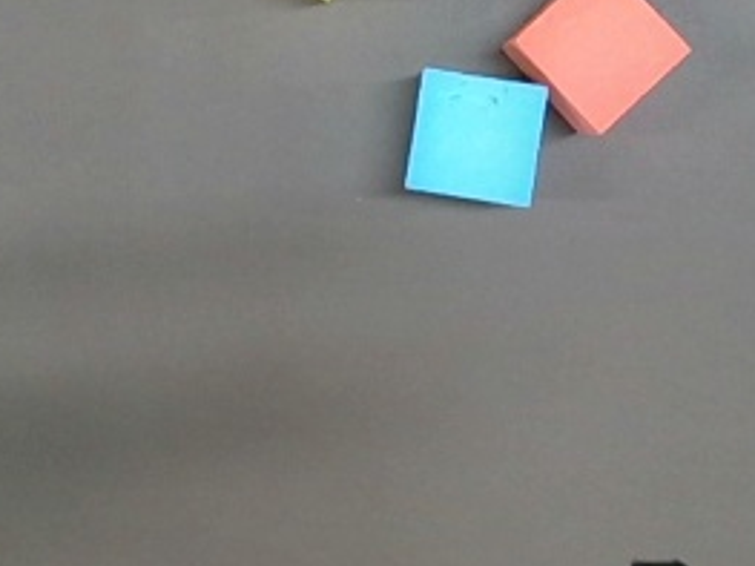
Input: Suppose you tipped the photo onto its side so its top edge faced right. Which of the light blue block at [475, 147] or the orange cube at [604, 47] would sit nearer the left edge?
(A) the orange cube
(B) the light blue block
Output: (B)
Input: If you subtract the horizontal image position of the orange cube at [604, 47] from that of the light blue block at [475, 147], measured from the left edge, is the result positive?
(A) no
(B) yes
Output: (A)
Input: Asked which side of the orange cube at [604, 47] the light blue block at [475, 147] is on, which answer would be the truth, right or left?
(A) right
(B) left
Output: (B)
